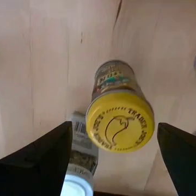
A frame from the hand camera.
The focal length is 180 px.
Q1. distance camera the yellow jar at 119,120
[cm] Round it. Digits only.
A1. 12

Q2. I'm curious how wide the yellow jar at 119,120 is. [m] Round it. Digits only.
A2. 0.04

